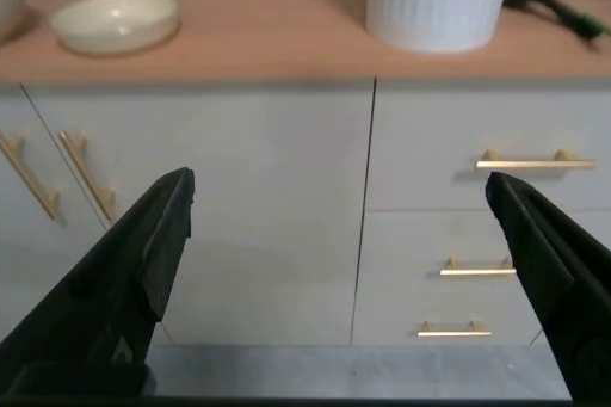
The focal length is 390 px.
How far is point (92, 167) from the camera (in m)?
0.460
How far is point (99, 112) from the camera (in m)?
0.402
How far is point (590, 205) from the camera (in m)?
0.497
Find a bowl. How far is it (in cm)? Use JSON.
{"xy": [99, 18], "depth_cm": 40.2}
